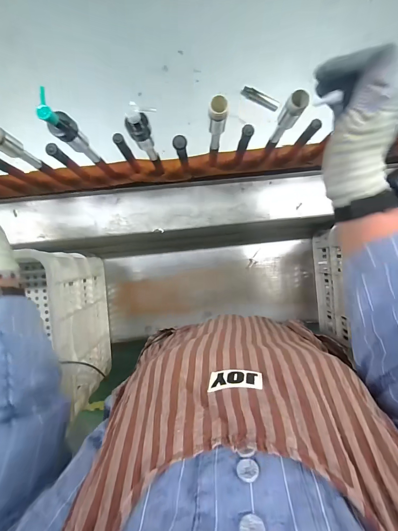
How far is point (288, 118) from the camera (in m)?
0.40
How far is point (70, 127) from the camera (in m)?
0.37
